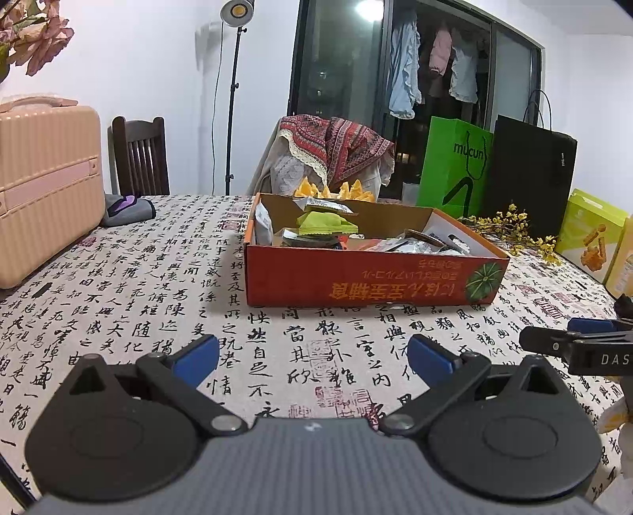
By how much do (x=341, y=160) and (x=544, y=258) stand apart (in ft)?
2.873

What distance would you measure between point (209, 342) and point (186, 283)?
0.237 metres

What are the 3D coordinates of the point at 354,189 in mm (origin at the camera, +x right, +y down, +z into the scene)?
(91, -169, 655)

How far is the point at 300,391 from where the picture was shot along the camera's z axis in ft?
0.694

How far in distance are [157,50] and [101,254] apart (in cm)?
101.9

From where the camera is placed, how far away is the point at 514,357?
0.254 meters

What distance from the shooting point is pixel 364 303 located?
1.053 ft

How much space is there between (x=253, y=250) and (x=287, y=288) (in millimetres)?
54

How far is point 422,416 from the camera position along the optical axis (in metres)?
0.061

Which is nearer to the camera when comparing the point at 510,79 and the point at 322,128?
the point at 322,128

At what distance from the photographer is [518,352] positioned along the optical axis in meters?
0.261

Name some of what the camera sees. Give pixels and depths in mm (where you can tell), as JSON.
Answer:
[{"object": "green packet", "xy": [326, 223], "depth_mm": 298}, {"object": "yellow-green snack carton", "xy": [592, 234]}, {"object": "orange cardboard box", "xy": [368, 279], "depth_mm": 305}, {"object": "grey pouch", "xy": [129, 210], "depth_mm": 518}, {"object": "pink suitcase", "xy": [44, 186]}]

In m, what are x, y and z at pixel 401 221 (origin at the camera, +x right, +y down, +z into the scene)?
(0.160, -0.078, 0.523)

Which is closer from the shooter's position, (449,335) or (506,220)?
(449,335)

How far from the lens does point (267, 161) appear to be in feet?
4.119

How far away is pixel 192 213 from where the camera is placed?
22.86 inches

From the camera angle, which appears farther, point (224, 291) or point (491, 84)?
point (491, 84)

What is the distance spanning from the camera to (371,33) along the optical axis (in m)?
1.677
